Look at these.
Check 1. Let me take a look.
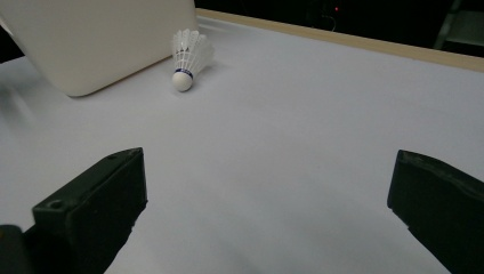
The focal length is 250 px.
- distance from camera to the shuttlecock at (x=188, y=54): 33.1 cm
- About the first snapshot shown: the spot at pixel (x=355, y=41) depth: 43.4 cm
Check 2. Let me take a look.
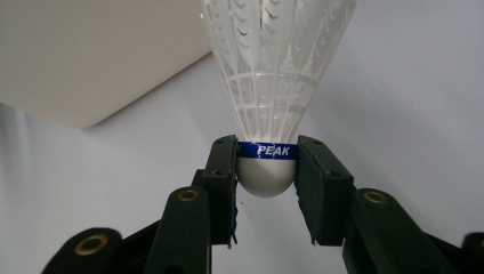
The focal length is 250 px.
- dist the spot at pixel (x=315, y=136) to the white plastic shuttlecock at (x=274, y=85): 11.0 cm
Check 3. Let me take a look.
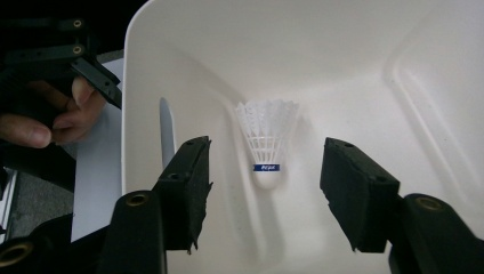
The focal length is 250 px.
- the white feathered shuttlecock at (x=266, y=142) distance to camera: 22.9 cm
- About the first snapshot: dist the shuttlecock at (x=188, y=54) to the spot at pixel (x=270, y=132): 16.6 cm
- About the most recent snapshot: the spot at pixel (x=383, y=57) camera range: 25.8 cm
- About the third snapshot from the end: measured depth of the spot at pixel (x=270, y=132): 25.1 cm
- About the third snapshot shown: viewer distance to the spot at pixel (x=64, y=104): 21.6 cm
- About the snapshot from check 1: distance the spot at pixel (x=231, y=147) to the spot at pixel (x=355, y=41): 33.6 cm
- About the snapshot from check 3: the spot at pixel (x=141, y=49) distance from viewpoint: 15.7 cm
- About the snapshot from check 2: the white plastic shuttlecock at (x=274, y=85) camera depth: 7.3 cm
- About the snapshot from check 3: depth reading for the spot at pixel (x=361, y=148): 24.3 cm
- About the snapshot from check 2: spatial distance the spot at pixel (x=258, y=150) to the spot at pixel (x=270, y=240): 9.6 cm
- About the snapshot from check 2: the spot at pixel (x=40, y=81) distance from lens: 15.6 cm
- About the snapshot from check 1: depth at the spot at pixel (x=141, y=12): 34.8 cm
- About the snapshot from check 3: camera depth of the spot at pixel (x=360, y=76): 26.8 cm
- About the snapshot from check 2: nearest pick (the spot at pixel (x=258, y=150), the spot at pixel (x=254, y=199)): the spot at pixel (x=258, y=150)
